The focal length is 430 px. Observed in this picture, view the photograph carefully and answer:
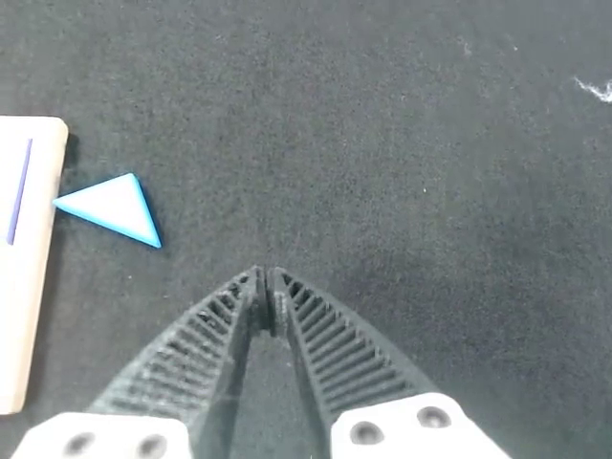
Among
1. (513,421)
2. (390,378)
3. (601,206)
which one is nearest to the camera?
(390,378)

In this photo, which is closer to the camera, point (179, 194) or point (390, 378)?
point (390, 378)

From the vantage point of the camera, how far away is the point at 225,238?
0.19 m

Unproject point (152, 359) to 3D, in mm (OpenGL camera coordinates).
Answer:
(-32, -30, -95)

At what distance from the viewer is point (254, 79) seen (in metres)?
0.21

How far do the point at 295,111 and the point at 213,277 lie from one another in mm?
88

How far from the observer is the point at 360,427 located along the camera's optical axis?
7.8 centimetres

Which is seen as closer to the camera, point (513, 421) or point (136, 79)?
point (513, 421)

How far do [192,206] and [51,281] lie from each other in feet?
0.21

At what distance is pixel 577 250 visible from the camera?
19.5cm

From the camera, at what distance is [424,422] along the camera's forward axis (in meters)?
0.08

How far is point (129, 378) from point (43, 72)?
0.18m

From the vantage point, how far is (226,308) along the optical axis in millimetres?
113

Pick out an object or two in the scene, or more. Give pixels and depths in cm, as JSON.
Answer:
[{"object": "light blue triangle", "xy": [113, 207], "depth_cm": 18.0}]

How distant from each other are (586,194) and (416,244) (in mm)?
87

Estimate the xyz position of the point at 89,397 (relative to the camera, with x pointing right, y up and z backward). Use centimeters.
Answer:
(-7.9, -6.5, -16.3)

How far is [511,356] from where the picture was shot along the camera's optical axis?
0.18m

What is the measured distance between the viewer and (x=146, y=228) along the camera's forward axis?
178 mm
